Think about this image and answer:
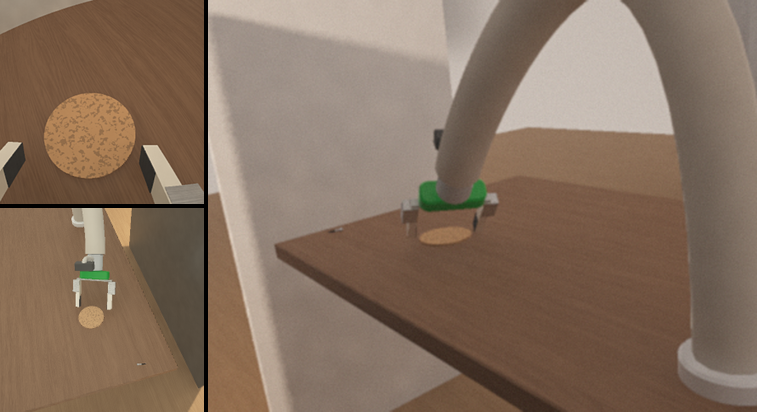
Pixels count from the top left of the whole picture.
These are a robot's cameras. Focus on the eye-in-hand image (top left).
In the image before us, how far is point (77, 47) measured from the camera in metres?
0.24

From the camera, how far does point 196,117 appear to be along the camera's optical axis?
183 millimetres

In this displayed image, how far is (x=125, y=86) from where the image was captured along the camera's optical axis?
206mm

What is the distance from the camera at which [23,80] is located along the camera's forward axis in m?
0.22

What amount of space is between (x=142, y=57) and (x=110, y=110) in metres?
0.09

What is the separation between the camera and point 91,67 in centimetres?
22.3

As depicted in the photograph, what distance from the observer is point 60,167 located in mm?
156

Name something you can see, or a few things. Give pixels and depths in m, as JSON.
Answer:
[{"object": "coaster", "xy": [89, 135], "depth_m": 0.172}]

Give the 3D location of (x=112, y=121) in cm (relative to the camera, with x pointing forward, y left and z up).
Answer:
(17.9, -1.0, -1.9)

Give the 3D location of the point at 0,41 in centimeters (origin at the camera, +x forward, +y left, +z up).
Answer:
(27.0, 17.2, 10.9)

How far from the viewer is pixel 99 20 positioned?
0.916ft

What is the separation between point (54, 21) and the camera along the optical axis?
285 millimetres
